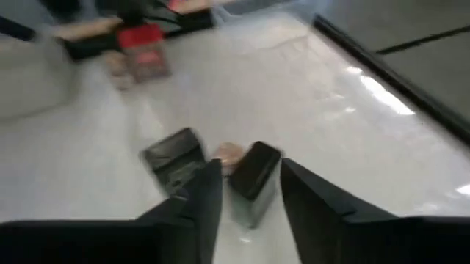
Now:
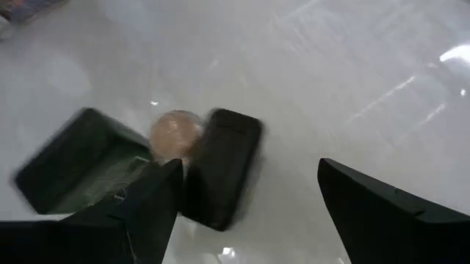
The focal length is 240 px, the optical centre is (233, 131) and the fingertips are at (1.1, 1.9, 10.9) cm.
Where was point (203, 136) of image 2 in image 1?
[244, 157]
